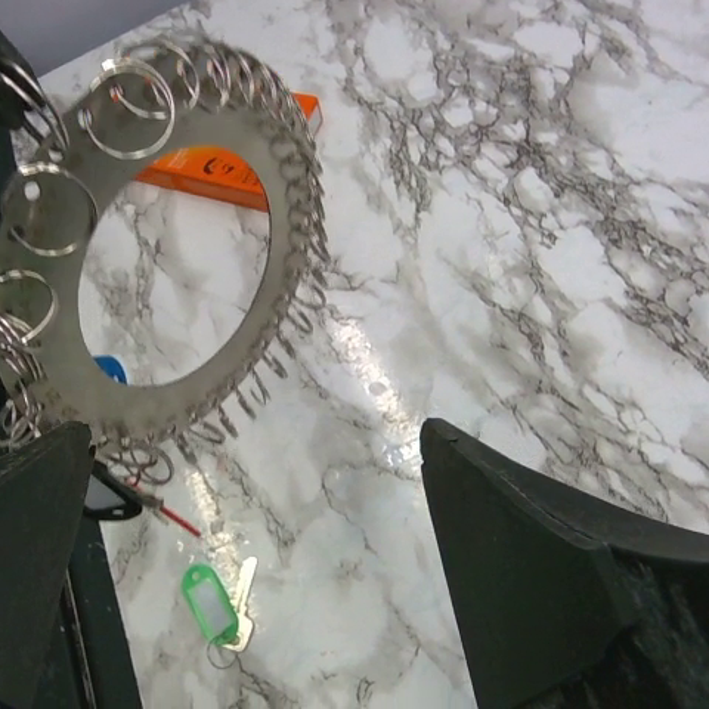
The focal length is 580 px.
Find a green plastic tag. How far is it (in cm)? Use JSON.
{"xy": [204, 591], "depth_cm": 34.9}
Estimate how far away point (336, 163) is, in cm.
45.9
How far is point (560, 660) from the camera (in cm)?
7.6
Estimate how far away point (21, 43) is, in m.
0.594
